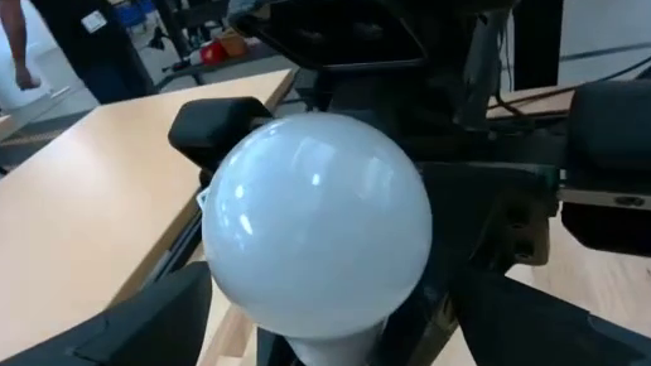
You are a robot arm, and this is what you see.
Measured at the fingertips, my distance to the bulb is 32 mm.
